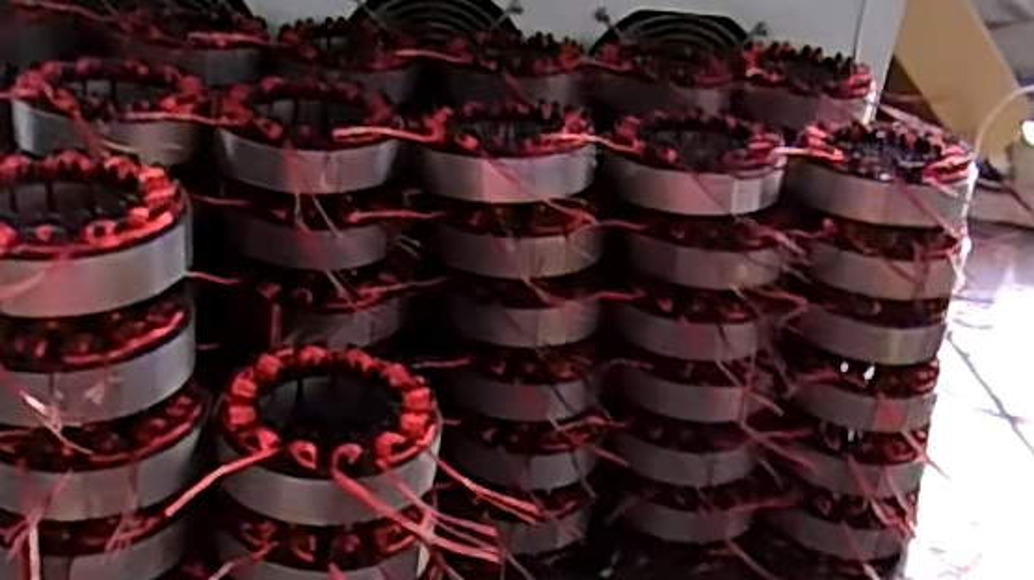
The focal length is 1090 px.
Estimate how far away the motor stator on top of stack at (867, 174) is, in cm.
54.4
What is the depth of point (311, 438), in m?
0.416
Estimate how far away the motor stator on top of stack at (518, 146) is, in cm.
52.9
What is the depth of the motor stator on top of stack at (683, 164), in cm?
54.2
